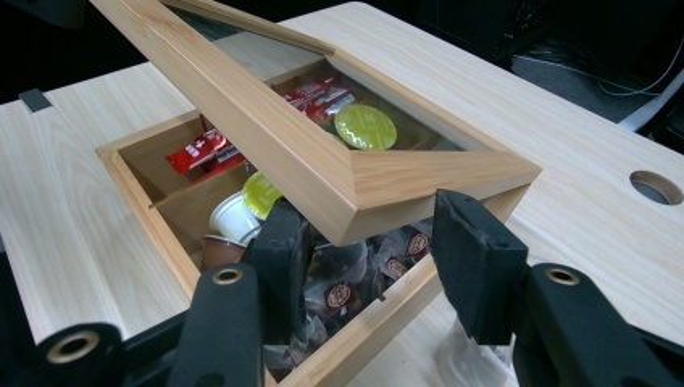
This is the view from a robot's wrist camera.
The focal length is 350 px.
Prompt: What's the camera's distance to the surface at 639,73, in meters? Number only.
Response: 1.739

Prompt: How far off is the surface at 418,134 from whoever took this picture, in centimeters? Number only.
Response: 27.2

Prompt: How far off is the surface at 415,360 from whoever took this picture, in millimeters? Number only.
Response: 242

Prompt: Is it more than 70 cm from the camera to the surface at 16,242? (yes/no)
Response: No.

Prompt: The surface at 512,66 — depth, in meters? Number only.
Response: 1.792

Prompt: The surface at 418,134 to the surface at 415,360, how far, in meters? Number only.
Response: 0.164

